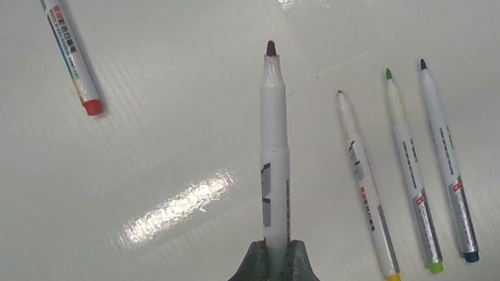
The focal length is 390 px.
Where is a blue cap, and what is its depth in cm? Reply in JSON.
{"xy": [470, 257], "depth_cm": 24.9}
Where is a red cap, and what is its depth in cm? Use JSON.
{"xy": [93, 106], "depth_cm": 23.9}
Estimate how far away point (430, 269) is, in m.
0.25
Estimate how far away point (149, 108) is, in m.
0.25
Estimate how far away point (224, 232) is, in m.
0.25
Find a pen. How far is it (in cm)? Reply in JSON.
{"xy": [445, 146], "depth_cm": 24.3}
